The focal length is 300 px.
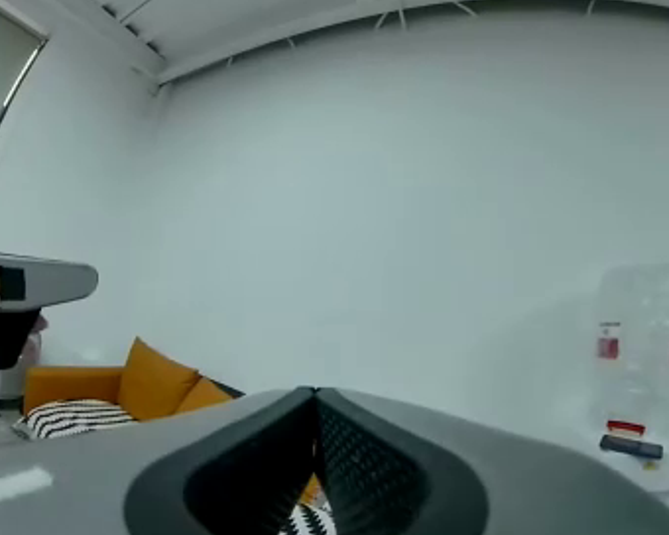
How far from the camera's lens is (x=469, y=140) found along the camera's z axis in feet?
3.417

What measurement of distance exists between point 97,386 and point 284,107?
67.66 inches

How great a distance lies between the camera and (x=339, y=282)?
1.139m

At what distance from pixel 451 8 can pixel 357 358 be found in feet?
5.777

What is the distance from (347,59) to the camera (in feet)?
4.472

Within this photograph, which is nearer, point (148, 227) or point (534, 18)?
point (534, 18)

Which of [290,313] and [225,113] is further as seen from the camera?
[225,113]

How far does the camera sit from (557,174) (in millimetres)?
890

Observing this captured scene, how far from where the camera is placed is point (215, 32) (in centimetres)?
158.3

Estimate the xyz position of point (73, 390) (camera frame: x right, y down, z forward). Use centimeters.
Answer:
(-119.6, 59.4, 106.0)

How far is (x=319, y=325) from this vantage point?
113.3cm

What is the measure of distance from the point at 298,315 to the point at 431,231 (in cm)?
60.8

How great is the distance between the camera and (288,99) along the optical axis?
1.459 m

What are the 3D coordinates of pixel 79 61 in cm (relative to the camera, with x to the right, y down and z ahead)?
(-174.1, -137.9, 135.7)

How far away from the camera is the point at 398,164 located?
3.737ft

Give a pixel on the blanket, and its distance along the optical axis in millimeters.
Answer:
[79,419], 954 millimeters

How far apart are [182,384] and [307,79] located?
161.5cm

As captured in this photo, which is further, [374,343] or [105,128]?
[105,128]
